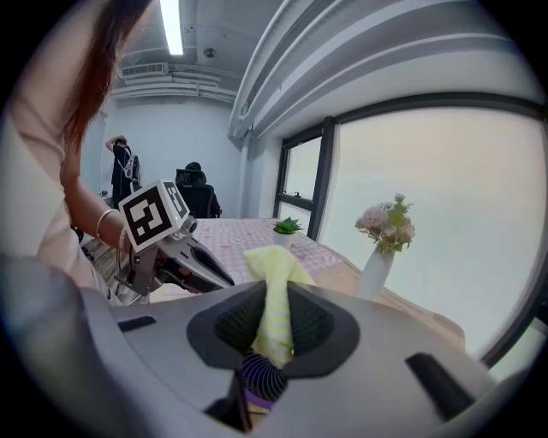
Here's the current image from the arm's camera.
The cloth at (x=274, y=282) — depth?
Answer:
~4.0 inches.
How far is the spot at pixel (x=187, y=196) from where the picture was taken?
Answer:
~48.1 inches.
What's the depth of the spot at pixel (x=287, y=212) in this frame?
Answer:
~73.5 inches.
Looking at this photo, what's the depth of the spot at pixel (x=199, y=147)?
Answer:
~83.2 inches.
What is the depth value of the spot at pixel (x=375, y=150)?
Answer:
~29.6 inches.
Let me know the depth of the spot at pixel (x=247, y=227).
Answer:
~34.9 inches.
